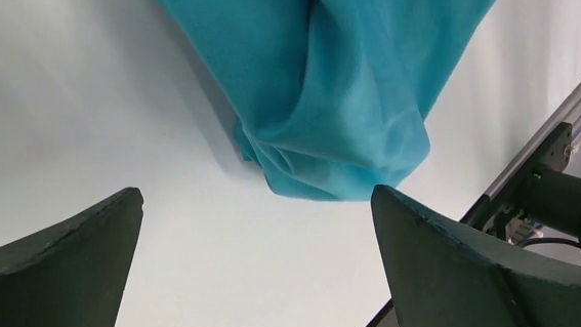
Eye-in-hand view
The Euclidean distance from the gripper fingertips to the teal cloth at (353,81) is 56 mm.
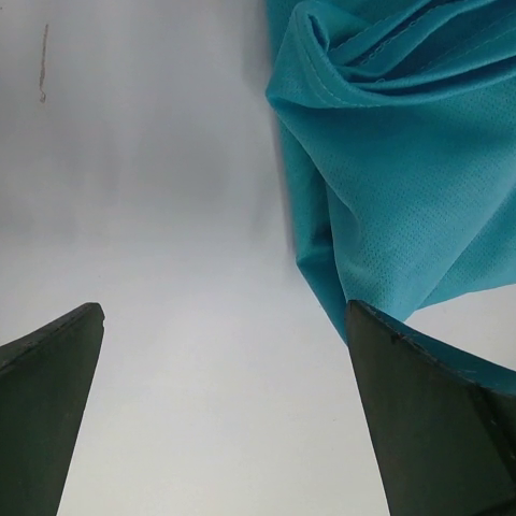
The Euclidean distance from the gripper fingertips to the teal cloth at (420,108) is 103 mm.
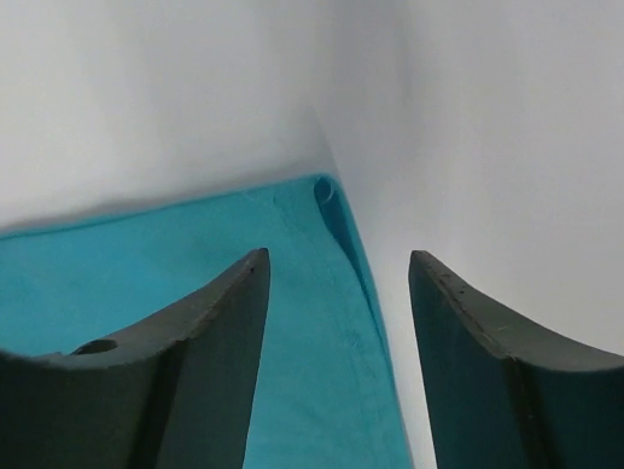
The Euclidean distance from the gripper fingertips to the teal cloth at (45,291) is 173 mm.
